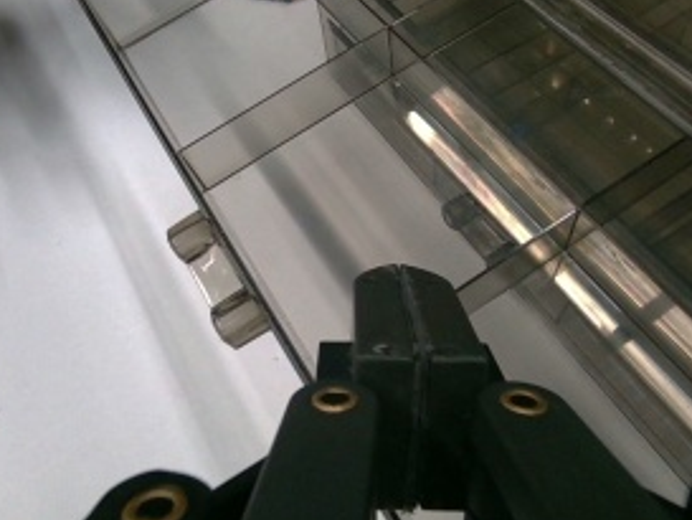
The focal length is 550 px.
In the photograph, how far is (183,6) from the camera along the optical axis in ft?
0.99

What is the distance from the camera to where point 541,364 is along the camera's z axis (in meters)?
0.18

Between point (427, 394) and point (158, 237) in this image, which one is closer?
point (427, 394)

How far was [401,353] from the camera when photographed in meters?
0.08

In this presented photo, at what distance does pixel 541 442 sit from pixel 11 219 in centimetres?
25.4

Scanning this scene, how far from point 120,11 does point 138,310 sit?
0.19 m

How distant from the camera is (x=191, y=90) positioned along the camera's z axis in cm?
27.0

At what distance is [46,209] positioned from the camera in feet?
0.80

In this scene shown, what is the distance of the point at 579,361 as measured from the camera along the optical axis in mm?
184

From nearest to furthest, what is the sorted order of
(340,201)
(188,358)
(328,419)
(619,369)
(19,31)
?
1. (328,419)
2. (619,369)
3. (188,358)
4. (340,201)
5. (19,31)

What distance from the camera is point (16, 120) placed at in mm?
275

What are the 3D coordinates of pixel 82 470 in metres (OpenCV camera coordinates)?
(-0.091, 0.073, 0.188)

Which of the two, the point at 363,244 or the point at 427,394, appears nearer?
the point at 427,394

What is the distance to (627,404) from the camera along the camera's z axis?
17.6 centimetres

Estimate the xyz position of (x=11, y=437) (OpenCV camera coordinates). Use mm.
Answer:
(-121, 65, 197)

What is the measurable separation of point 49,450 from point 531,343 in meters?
0.17

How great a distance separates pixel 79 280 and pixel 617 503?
220mm

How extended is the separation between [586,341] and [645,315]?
0.02m

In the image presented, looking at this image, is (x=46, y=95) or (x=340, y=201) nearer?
(x=340, y=201)

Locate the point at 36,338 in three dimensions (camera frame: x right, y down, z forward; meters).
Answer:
(-0.122, 0.031, 0.215)

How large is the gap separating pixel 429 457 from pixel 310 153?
0.599 ft

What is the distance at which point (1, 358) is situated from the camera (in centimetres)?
21.2

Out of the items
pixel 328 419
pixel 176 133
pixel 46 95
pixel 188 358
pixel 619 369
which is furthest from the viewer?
pixel 46 95
